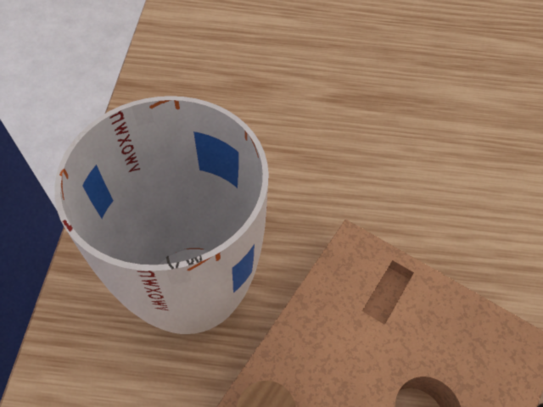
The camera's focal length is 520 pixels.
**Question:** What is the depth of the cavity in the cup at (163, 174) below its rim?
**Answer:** approx. 11.5 cm

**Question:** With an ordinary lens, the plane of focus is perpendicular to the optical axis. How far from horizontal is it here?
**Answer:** approx. 32 deg

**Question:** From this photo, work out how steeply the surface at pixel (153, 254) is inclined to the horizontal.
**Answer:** approx. 73 deg

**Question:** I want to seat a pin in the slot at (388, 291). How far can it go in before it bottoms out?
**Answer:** approx. 1.0 cm

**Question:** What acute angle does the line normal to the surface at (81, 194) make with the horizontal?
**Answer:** approx. 1 deg

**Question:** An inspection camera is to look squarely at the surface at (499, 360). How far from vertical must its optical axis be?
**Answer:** approx. 0 deg

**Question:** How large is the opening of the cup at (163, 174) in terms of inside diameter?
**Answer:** approx. 7.8 cm

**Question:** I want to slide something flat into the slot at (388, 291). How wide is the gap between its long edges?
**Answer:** approx. 1.4 cm

